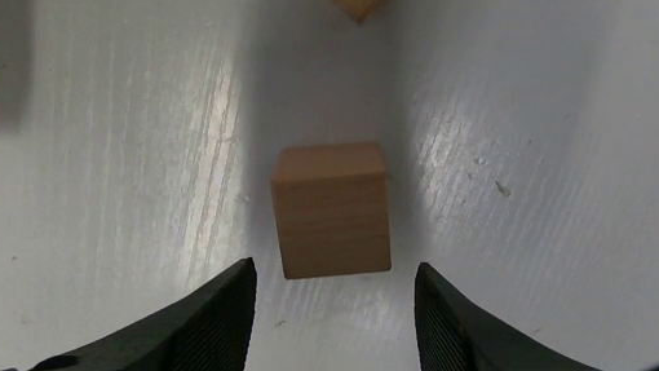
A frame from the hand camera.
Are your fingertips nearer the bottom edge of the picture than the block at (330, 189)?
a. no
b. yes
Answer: b. yes
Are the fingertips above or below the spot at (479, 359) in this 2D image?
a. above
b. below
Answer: a. above
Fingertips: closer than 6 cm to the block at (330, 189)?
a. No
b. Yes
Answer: b. Yes
